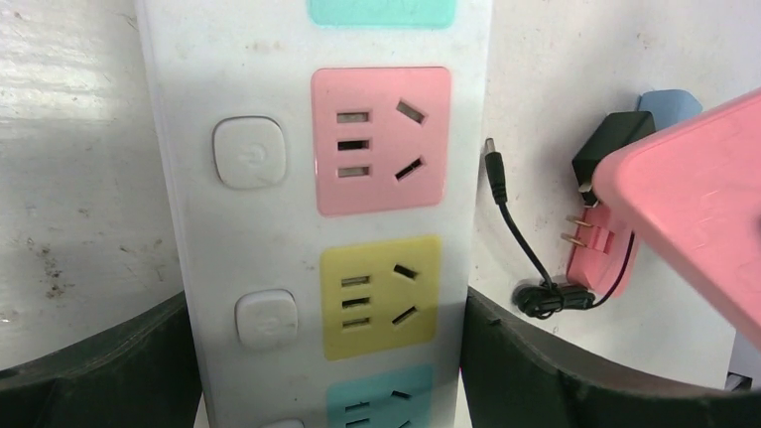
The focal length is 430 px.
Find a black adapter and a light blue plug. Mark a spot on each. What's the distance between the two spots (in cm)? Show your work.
Black adapter: at (624, 128), depth ≈ 25.7 cm
Light blue plug: at (674, 106), depth ≈ 27.9 cm
Gap in the image plane ≈ 5.2 cm
Depth gap = 27.9 - 25.7 = 2.2 cm
Distance = sqrt(gap in the image plane^2 + depth gap^2) = sqrt(5.2^2 + 2.2^2) = 5.6 cm
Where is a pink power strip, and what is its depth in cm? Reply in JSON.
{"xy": [683, 183], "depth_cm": 18.2}
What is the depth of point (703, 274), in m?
0.18
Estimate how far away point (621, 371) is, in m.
0.08
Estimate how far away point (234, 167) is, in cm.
8.6
